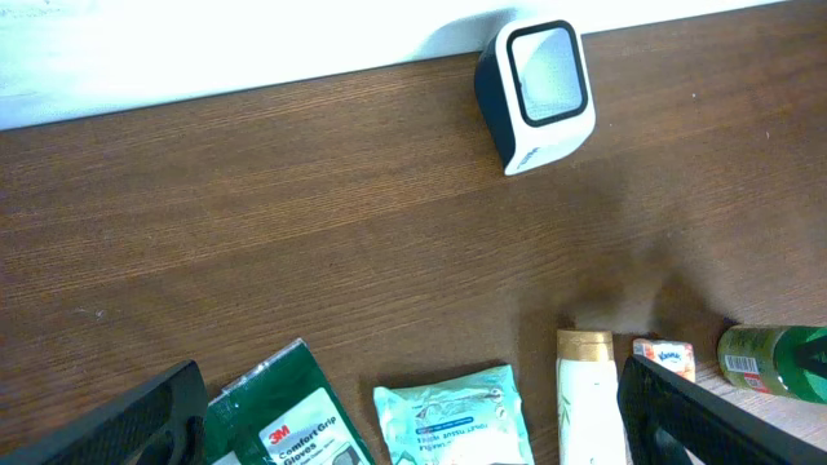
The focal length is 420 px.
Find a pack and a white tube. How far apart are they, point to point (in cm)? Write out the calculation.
Pack: pixel (452, 421), depth: about 34.0 cm
White tube: pixel (592, 441), depth: about 35.6 cm
Offset in the image plane: about 12.3 cm
Depth offset = 35.6 - 34.0 = 1.6 cm
Total distance = sqrt(offset in the image plane^2 + depth offset^2) = sqrt(12.3^2 + 1.6^2) = 12.4 cm
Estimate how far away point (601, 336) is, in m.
0.37
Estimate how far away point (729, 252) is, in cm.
46.8
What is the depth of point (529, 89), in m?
0.37
